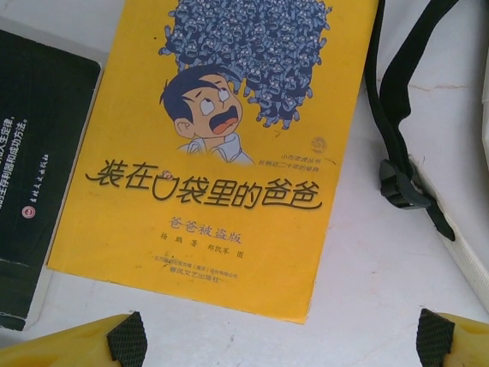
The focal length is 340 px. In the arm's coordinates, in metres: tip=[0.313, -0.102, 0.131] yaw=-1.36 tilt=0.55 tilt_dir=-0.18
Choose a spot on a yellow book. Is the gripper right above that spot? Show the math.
Yellow book: at (223, 171)
Spot straight below the gripper: (241, 277)
Gap right in the picture ~ -0.009 m
Gap up in the picture ~ 0.059 m
Picture right, in the arm's axes = (cos(yaw), sin(yaw)) = (cos(-1.36), sin(-1.36)) = (0.209, -0.978)
Picture up, in the arm's axes = (-sin(yaw), cos(yaw)) = (0.978, 0.209)
Move = gap right * picture right + gap up * picture up = -0.009 * (0.209, -0.978) + 0.059 * (0.978, 0.209) = (0.056, 0.021) m
Goal = tip + move = (0.313, -0.102) + (0.056, 0.021) = (0.369, -0.081) m
Length of the move = sqrt(0.056**2 + 0.021**2) = 0.060 m
Lined up (within 0.02 m)? 0.060 >= 0.02, so no
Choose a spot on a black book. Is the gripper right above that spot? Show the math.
Black book: at (34, 171)
Spot straight below the gripper: (241, 277)
Gap right in the picture ~ -0.106 m
Gap up in the picture ~ 0.058 m
Picture right, in the arm's axes = (cos(yaw), sin(yaw)) = (cos(-1.36), sin(-1.36)) = (0.209, -0.978)
Picture up, in the arm's axes = (-sin(yaw), cos(yaw)) = (0.978, 0.209)
Move = gap right * picture right + gap up * picture up = -0.106 * (0.209, -0.978) + 0.058 * (0.978, 0.209) = (0.035, 0.116) m
Goal = tip + move = (0.313, -0.102) + (0.035, 0.116) = (0.348, 0.014) m
Length of the move = sqrt(0.035**2 + 0.116**2) = 0.121 m
Lined up (within 0.02 m)? 0.121 >= 0.02, so no
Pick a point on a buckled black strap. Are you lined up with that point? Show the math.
Buckled black strap: at (402, 183)
Spot straight below the gripper: (241, 277)
Gap right in the picture ~ 0.091 m
Gap up in the picture ~ 0.051 m
Picture right, in the arm's axes = (cos(yaw), sin(yaw)) = (cos(-1.36), sin(-1.36)) = (0.209, -0.978)
Picture up, in the arm's axes = (-sin(yaw), cos(yaw)) = (0.978, 0.209)
Move = gap right * picture right + gap up * picture up = 0.091 * (0.209, -0.978) + 0.051 * (0.978, 0.209) = (0.069, -0.078) m
Goal = tip + move = (0.313, -0.102) + (0.069, -0.078) = (0.382, -0.180) m
Length of the move = sqrt(0.069**2 + (-0.078)**2) = 0.104 m
Lined up (within 0.02 m)? 0.104 >= 0.02, so no
